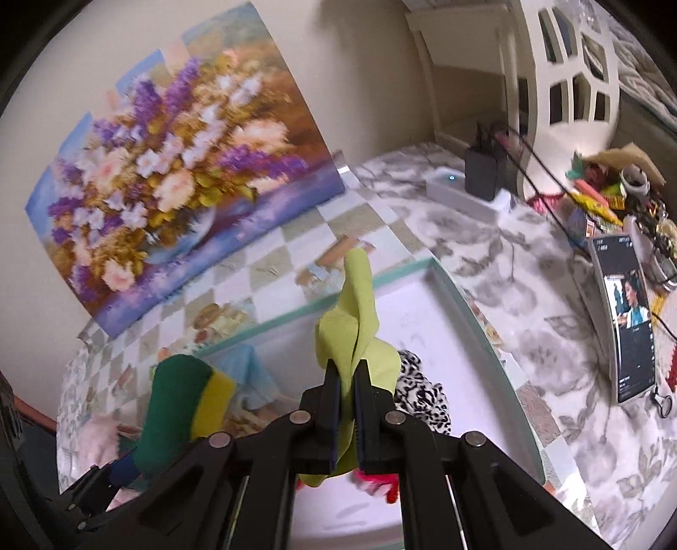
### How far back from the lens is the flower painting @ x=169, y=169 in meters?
about 0.300 meters

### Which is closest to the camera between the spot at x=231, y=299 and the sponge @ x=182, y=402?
the sponge @ x=182, y=402

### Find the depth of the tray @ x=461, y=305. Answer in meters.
about 0.217 meters

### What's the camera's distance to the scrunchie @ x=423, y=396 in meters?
about 0.173 meters

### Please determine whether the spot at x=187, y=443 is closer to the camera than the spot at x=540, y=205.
yes

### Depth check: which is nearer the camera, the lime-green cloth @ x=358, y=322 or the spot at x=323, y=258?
the lime-green cloth @ x=358, y=322

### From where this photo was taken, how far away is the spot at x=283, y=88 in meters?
about 0.284 meters

